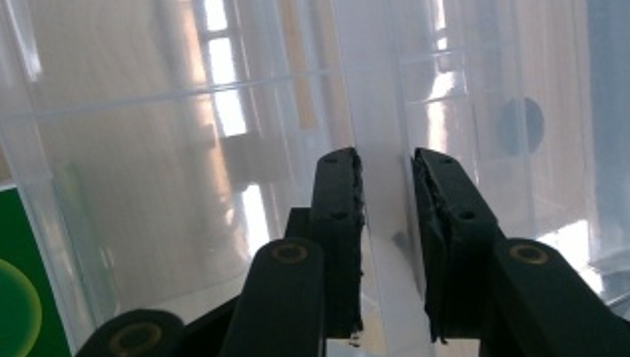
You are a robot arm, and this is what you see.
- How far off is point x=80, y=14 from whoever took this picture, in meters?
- 0.23 m
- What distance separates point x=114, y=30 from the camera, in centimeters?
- 23 cm
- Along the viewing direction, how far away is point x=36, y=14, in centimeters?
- 23 cm
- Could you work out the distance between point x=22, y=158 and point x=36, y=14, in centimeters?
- 7 cm
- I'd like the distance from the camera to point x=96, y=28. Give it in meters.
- 0.23 m
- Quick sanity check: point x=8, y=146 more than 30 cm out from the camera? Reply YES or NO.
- NO
